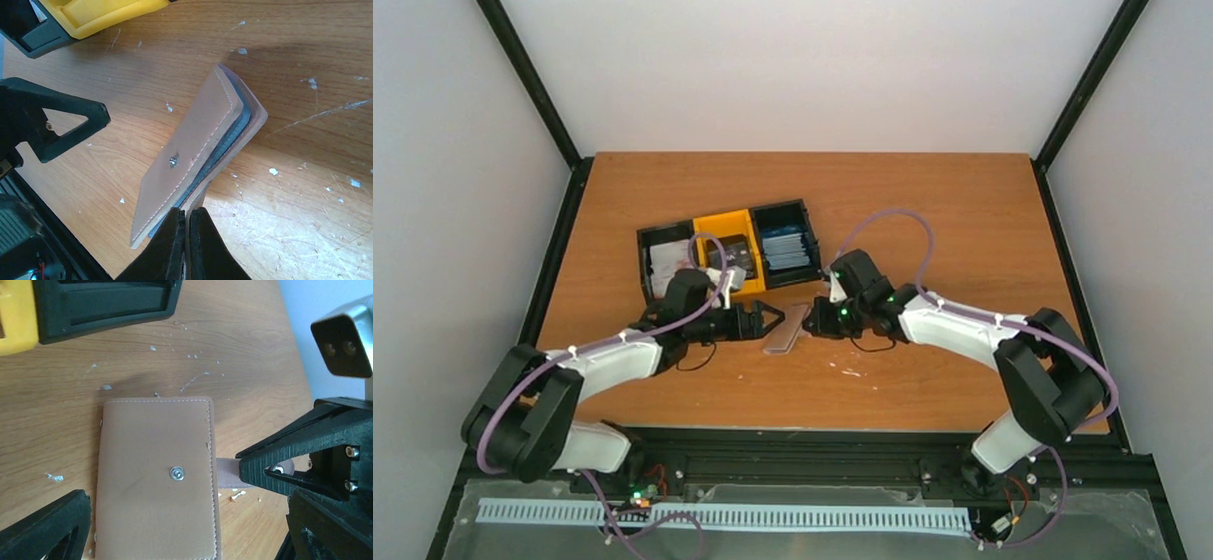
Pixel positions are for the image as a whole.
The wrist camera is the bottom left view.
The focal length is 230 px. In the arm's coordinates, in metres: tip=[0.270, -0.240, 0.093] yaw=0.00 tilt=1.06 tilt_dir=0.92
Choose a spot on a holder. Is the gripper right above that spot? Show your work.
Holder: at (155, 478)
Going straight down, the gripper lands at: (107, 502)
Error right in the image ≈ 0.020 m
Error up in the image ≈ 0.014 m
Image right, in the arm's axes = (cos(yaw), sin(yaw)) = (cos(0.00), sin(0.00)) = (1.000, 0.000)
Image up, in the arm's axes = (-sin(yaw), cos(yaw)) = (0.000, 1.000)
Move = error right × image right + error up × image up = 0.020 × (1.000, 0.000) + 0.014 × (0.000, 1.000) = (0.020, 0.014) m
Goal = tip + move = (0.270, -0.240) + (0.020, 0.014) = (0.290, -0.226) m
Distance to move = √(0.020² + 0.014²) = 0.024 m
Lined up (within 0.02 m)? 0.024 ≥ 0.02, so no
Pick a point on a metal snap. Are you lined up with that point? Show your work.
Metal snap: at (177, 472)
Going straight down, the gripper lands at: (107, 502)
Error right in the image ≈ 0.030 m
Error up in the image ≈ 0.018 m
Image right, in the arm's axes = (cos(yaw), sin(yaw)) = (cos(0.00), sin(0.00)) = (1.000, 0.000)
Image up, in the arm's axes = (-sin(yaw), cos(yaw)) = (0.000, 1.000)
Move = error right × image right + error up × image up = 0.030 × (1.000, 0.000) + 0.018 × (0.000, 1.000) = (0.030, 0.018) m
Goal = tip + move = (0.270, -0.240) + (0.030, 0.018) = (0.300, -0.222) m
Distance to move = √(0.030² + 0.018²) = 0.035 m
Lined up (within 0.02 m)? 0.035 ≥ 0.02, so no
